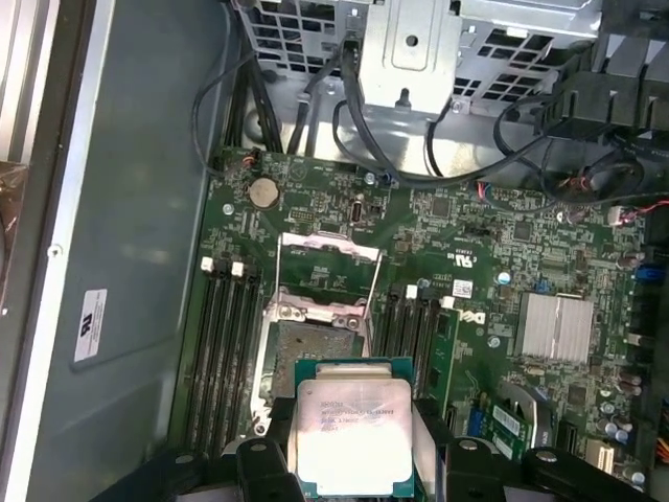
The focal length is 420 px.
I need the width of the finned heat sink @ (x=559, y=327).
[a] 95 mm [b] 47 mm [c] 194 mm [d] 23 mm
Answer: [b]
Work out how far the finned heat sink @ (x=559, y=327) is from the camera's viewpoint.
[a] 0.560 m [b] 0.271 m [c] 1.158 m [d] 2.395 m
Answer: [b]
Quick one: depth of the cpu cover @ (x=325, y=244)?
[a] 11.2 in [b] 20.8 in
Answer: [a]
